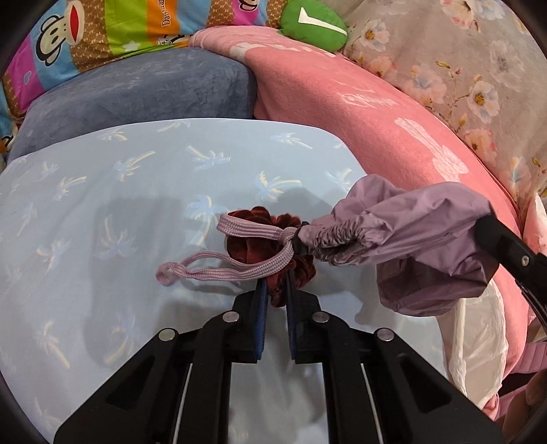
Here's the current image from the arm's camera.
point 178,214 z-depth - 17.0 cm
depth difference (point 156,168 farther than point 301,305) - 10.7 cm
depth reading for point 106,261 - 12.8 cm
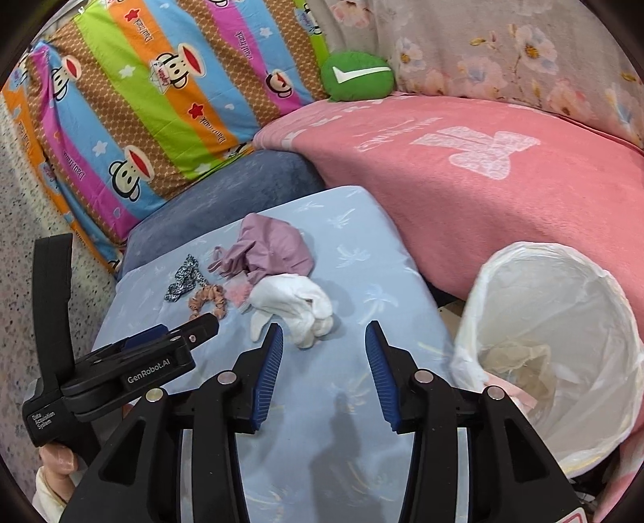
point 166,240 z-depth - 61.3 cm
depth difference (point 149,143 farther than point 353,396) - 49.3 cm
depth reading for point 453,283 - 40.3 cm
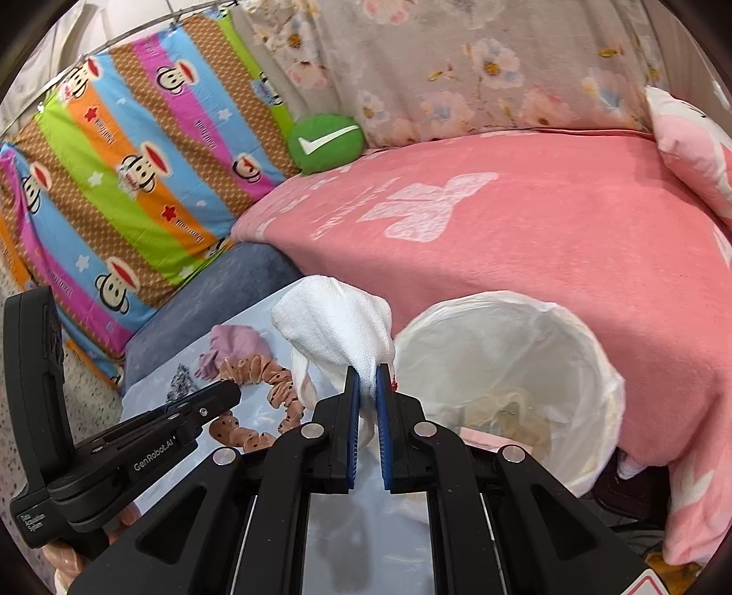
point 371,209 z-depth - 57.5 cm
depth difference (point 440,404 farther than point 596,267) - 13.9 cm
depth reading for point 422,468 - 6.7 cm
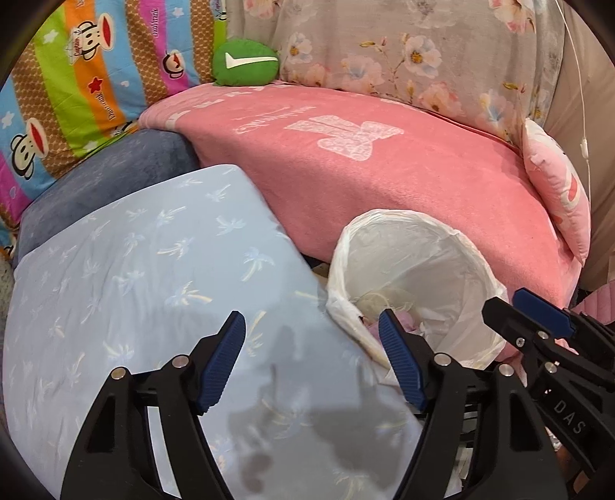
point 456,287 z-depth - 33.6 cm
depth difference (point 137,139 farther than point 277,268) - 35.6 cm
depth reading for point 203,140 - 55.4 cm
